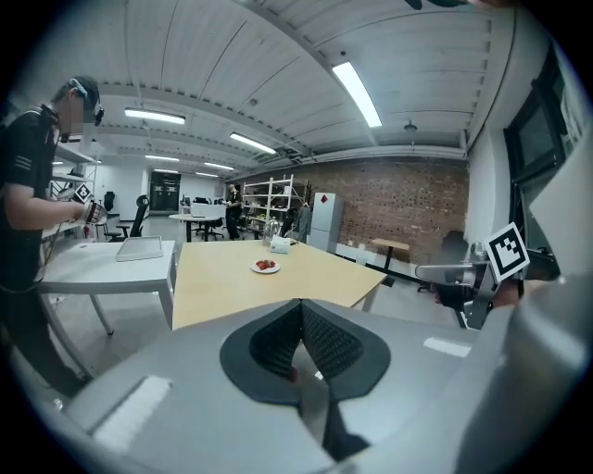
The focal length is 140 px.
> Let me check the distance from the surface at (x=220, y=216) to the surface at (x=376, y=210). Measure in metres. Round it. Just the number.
3.27
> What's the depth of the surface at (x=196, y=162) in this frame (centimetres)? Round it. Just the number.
423
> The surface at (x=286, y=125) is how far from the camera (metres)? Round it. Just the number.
2.57
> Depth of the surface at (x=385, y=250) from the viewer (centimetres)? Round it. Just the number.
273
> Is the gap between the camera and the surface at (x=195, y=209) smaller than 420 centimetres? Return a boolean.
true
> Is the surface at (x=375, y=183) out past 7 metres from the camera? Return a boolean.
false
